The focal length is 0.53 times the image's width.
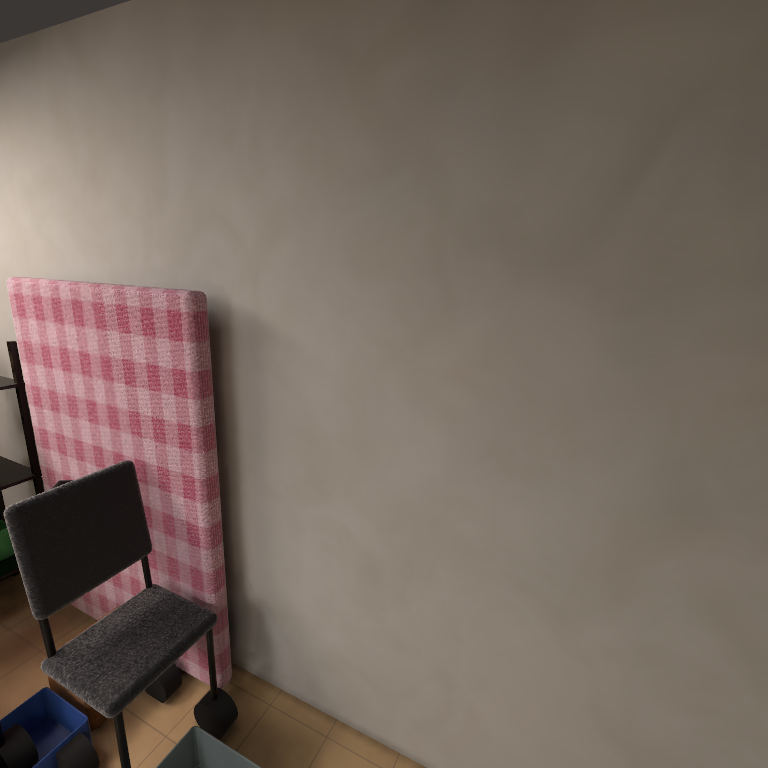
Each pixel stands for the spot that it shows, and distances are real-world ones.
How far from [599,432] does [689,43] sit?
0.96 metres

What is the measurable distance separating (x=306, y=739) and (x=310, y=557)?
0.85 meters

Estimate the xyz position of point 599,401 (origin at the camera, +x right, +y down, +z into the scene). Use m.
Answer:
(0.617, 0.050, 1.208)

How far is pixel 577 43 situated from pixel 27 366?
2.62 metres

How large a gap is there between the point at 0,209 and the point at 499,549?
2975 mm

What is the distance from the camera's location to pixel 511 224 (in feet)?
3.95

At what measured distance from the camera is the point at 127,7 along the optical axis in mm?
1611

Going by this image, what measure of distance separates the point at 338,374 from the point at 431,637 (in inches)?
42.83

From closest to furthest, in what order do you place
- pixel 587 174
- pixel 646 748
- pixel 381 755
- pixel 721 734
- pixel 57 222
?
pixel 587 174 < pixel 721 734 < pixel 646 748 < pixel 381 755 < pixel 57 222

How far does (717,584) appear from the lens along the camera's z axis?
46.51 inches

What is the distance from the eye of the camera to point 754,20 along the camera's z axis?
91.2cm

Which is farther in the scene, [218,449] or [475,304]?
[218,449]

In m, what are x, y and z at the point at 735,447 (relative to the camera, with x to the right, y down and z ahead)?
(0.911, 0.165, 1.094)

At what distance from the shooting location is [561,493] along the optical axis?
131.1cm

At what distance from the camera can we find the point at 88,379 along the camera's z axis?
1.92 m

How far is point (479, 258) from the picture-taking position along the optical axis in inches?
49.71

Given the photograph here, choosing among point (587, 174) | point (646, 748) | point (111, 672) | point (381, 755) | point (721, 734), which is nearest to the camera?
point (587, 174)

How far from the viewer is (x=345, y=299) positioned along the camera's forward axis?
148.5 centimetres

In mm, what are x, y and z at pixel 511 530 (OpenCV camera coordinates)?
(425, 489, 1409)

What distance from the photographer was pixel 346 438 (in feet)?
5.30

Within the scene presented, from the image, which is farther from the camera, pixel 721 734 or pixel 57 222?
pixel 57 222

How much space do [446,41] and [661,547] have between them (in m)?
1.56

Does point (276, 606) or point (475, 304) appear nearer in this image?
point (475, 304)
